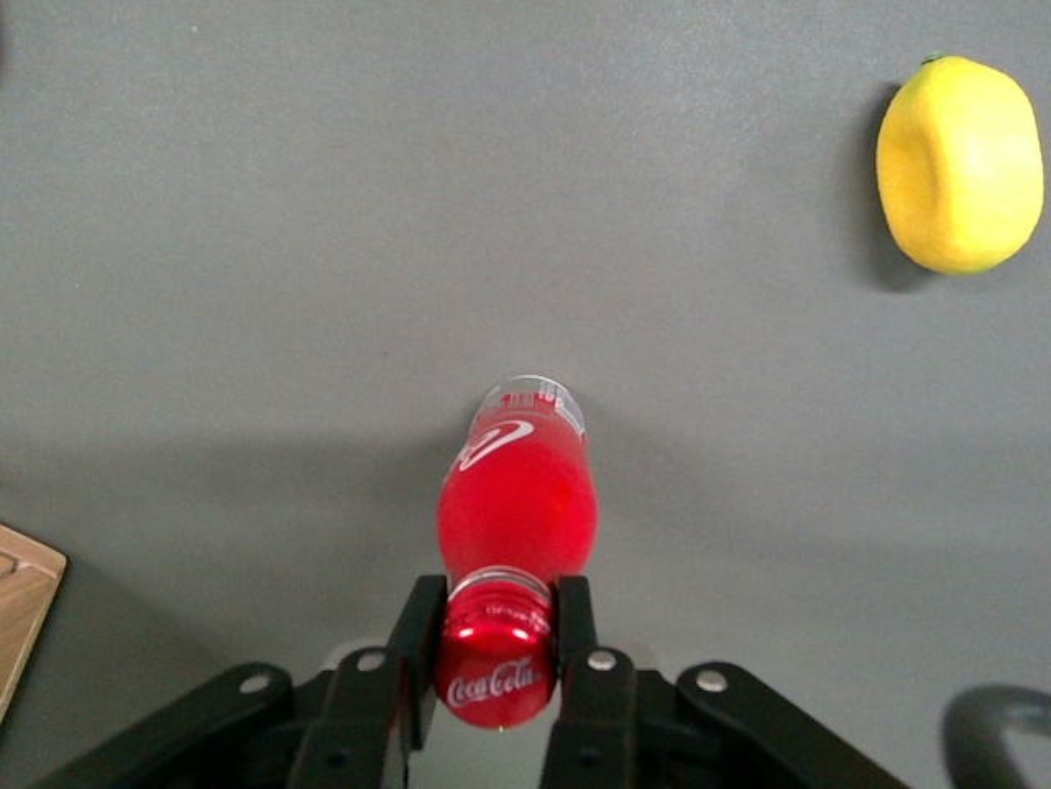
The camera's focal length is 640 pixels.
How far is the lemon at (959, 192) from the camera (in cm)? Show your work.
Actual span ≈ 8.4 cm
Opposite edges: (959, 56), (959, 273)
Span in pixels = 273 − 56 = 217 px
Depth = focal length × actual span / span in pixels = 640 × 8.4 / 217 = 24.8 cm
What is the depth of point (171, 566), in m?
0.322
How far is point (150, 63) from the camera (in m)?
0.272
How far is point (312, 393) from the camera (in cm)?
30.4
